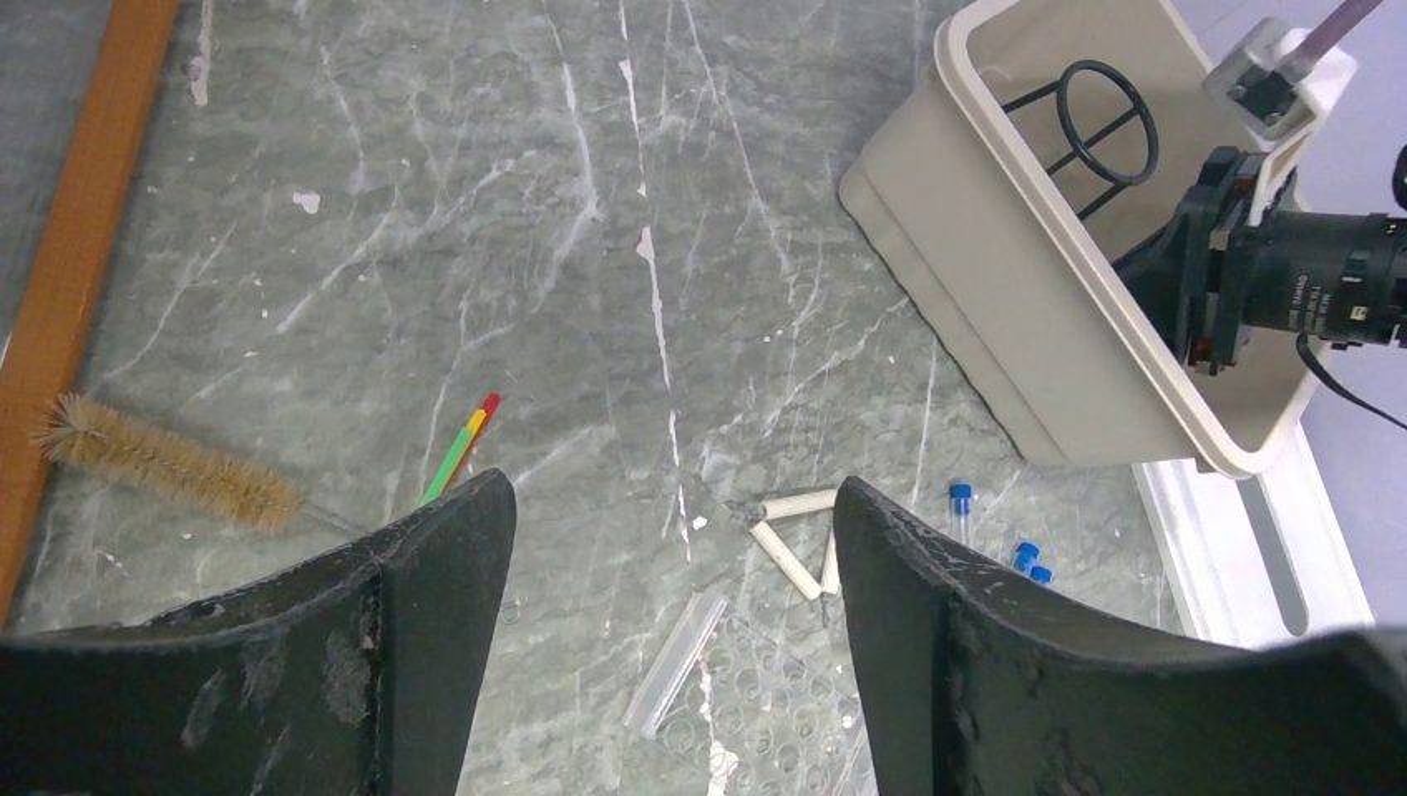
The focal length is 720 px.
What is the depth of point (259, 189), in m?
0.346
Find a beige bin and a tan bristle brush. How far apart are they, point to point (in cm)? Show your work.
Beige bin: at (989, 249), depth: about 40.8 cm
Tan bristle brush: at (95, 440), depth: about 27.9 cm
Difference in the image plane: about 41.7 cm
Depth difference = 40.8 - 27.9 = 12.9 cm
Distance = sqrt(difference in the image plane^2 + depth difference^2) = sqrt(41.7^2 + 12.9^2) = 43.6 cm
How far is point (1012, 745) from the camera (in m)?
0.064
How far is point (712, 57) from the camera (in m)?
0.477
